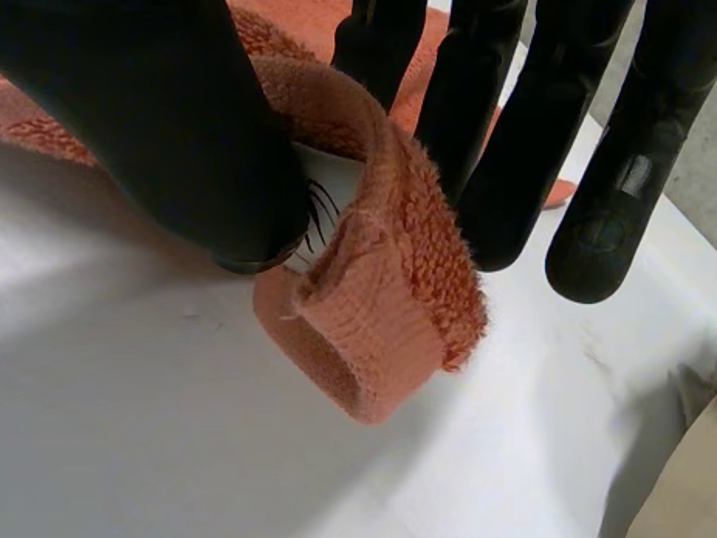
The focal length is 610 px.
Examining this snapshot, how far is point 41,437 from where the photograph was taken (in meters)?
0.129

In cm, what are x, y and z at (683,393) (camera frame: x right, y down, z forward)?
(16.4, 6.2, 29.4)

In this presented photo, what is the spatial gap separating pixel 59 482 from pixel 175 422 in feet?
0.093

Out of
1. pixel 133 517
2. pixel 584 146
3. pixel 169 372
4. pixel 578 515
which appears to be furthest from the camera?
pixel 584 146

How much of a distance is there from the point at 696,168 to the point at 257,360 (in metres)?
0.555

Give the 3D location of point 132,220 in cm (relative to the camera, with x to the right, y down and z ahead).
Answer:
(-6.3, -1.3, 17.6)

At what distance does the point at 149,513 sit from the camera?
13.2 cm

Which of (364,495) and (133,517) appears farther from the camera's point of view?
(364,495)

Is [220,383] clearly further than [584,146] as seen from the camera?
No

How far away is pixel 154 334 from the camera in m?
0.159

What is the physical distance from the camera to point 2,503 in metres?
0.118

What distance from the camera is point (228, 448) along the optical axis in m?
0.151

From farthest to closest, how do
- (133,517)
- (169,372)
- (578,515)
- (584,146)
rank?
1. (584,146)
2. (578,515)
3. (169,372)
4. (133,517)

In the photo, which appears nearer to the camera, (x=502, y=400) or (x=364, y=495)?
(x=364, y=495)

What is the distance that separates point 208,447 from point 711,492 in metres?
0.154

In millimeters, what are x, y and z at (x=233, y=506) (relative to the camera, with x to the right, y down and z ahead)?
(-29, 55, 142)

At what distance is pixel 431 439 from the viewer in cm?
19.1

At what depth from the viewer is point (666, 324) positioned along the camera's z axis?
0.364 meters

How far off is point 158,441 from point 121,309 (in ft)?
0.118

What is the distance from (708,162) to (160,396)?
586 mm

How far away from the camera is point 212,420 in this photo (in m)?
0.153

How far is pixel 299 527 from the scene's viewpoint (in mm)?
148

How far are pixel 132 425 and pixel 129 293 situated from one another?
0.121 feet
